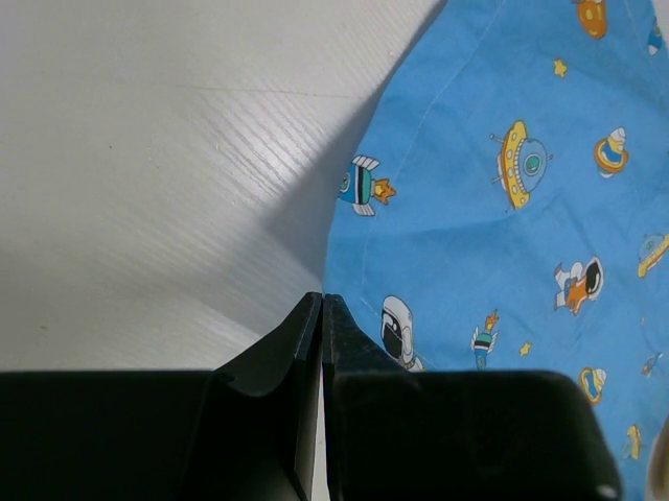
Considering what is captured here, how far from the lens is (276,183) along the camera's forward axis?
0.184 m

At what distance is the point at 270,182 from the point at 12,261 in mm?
99

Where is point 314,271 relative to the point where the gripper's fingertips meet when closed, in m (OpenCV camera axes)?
(-0.006, -0.009, 0.052)

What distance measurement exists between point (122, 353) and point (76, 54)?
11.0cm

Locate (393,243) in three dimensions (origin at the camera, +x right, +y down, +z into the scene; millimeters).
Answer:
(30, -7, 219)

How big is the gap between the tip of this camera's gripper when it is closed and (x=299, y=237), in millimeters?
53

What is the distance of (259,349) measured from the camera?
9.2 cm

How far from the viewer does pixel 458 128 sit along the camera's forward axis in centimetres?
23.1

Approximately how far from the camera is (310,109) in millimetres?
187

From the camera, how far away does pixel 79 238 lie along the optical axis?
5.81 inches

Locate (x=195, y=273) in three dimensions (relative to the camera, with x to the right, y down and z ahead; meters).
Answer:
(-0.060, 0.007, 0.172)

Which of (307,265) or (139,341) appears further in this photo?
(307,265)

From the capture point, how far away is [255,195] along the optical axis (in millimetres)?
180

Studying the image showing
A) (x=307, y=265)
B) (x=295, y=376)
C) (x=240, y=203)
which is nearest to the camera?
(x=295, y=376)

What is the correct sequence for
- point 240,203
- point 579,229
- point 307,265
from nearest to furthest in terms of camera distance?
point 240,203
point 307,265
point 579,229

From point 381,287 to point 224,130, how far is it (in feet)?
0.361

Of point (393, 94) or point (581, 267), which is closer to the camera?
point (393, 94)

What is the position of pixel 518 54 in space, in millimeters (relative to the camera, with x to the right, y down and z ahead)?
(111, -123, 247)

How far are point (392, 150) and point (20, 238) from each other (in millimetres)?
161

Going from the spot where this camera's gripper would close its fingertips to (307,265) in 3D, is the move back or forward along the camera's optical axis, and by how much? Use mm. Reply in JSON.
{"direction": "forward", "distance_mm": 50}

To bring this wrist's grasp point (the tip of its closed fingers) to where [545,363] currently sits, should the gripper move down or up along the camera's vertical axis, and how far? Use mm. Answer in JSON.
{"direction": "down", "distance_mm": 69}

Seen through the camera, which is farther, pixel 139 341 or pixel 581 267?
pixel 581 267

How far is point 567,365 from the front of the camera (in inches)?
13.47

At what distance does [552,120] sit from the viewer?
10.80 inches

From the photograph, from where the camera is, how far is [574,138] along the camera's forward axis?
0.291 metres

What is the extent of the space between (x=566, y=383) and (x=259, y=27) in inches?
7.02

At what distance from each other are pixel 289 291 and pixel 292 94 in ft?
0.297
